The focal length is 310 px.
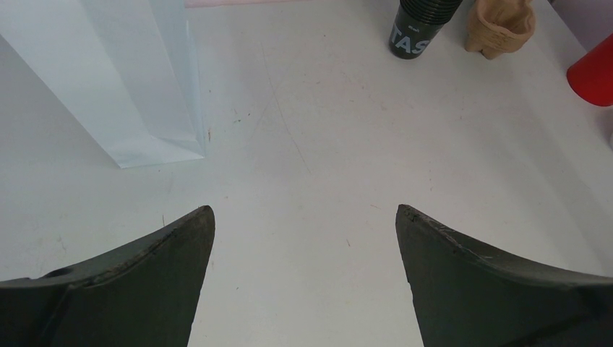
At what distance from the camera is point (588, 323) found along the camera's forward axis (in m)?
0.051

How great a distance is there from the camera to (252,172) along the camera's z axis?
440 millimetres

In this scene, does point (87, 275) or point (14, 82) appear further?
point (14, 82)

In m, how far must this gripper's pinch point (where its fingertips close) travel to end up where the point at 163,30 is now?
0.215

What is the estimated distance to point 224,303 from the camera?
14.46 inches

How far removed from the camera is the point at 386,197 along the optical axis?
1.481ft

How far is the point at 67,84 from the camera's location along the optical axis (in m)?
0.273

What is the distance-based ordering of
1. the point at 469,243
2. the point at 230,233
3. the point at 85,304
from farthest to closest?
the point at 230,233
the point at 469,243
the point at 85,304

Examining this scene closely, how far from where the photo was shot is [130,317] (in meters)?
0.079

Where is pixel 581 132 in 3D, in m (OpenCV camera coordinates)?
(0.493, -0.076, 0.554)

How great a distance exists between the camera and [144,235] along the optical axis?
38.7 cm

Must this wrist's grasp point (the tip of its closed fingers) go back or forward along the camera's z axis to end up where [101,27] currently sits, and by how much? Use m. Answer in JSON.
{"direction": "forward", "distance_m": 0.085}

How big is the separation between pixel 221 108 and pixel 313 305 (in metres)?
0.312

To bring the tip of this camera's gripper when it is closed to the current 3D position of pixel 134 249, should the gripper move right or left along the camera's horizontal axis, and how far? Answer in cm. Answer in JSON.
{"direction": "left", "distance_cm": 5.0}

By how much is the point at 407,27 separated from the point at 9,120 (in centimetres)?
60.5

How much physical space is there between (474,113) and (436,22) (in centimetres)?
17.0

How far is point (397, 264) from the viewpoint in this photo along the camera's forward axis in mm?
414

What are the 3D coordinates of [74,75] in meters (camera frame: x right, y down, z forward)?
(-0.203, -0.086, 0.267)

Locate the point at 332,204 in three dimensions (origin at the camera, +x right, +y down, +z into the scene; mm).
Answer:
(34, 41, 436)

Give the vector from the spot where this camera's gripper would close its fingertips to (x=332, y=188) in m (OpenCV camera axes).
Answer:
(0.036, 0.001, 0.296)

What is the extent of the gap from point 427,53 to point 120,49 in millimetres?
517

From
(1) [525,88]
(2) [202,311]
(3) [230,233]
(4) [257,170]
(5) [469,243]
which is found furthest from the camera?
(1) [525,88]

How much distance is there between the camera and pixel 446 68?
57.3 cm

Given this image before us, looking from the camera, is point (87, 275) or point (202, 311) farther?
point (202, 311)

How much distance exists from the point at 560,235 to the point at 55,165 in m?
0.725

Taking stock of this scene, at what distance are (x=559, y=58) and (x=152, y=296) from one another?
32.37 inches
